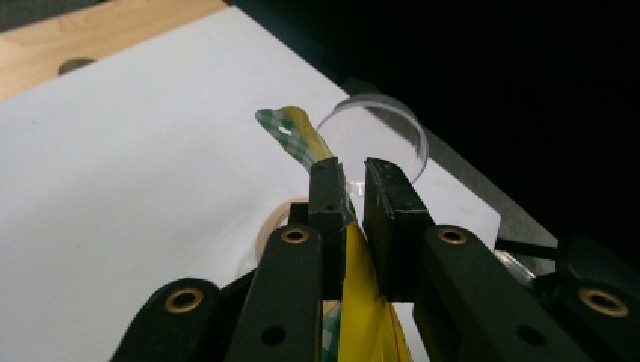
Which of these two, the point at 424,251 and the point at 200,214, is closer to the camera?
the point at 424,251

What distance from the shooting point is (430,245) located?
7.2 cm

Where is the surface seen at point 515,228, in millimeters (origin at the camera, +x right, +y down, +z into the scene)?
(870, 211, 1451)

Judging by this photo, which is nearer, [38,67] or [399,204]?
[399,204]

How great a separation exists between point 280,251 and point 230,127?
12.71 inches

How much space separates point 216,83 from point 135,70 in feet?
0.285

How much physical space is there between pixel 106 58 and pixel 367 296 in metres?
0.397

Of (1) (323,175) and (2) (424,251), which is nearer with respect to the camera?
(2) (424,251)

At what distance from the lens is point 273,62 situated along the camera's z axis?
0.454 metres

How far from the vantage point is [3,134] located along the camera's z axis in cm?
27.5

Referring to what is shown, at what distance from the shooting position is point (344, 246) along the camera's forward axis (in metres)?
0.086

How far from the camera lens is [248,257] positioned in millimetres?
306

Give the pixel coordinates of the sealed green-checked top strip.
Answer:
(292,131)

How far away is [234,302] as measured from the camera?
0.070m

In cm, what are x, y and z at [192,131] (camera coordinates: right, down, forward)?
(-13.6, -5.3, 34.9)

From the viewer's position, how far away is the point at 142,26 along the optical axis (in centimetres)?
42.2

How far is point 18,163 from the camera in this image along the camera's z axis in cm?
26.9

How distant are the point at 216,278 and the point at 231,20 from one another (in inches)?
14.30
